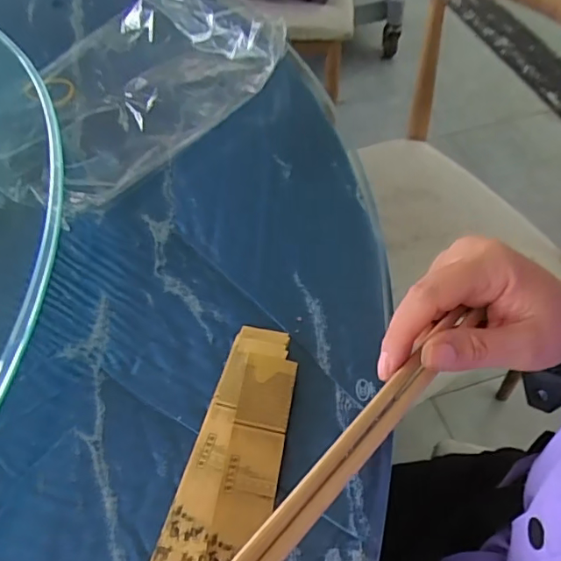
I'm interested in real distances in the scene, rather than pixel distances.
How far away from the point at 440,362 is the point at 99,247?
0.279 m

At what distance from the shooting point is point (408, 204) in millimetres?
882

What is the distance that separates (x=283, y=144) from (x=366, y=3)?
1.510 meters

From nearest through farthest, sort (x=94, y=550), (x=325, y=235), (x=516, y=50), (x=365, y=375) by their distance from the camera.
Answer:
1. (x=94, y=550)
2. (x=365, y=375)
3. (x=325, y=235)
4. (x=516, y=50)

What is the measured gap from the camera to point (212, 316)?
14.18 inches

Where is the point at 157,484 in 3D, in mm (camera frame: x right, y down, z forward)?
(-69, 114, 290)

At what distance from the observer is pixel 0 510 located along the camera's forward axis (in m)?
0.286

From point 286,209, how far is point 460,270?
19.5 cm

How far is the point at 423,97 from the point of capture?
0.917 meters

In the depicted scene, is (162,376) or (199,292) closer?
(162,376)

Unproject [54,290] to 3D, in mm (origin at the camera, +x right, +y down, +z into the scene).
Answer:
(-159, 9, 385)

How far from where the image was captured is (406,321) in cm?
24.1

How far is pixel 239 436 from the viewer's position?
0.287 metres

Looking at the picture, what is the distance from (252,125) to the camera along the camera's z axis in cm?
49.7

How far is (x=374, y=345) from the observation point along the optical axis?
0.339 meters

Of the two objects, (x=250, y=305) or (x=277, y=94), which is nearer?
(x=250, y=305)

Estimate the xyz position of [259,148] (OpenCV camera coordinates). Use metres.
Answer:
(-0.018, -0.109, 0.473)

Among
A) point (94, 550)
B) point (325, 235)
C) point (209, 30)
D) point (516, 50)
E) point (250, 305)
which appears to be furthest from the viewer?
point (516, 50)

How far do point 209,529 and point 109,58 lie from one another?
1.507ft

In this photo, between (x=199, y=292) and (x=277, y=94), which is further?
(x=277, y=94)

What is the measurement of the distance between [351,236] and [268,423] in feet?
0.550

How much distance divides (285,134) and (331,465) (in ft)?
1.120

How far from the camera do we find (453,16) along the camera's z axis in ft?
6.006
